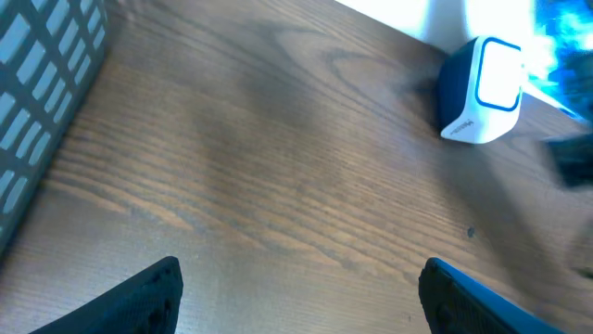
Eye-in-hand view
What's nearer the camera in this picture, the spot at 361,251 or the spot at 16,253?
the spot at 16,253
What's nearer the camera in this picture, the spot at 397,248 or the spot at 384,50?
the spot at 397,248
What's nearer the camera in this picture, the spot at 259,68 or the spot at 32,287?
the spot at 32,287
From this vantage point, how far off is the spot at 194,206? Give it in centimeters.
about 30.0 centimetres
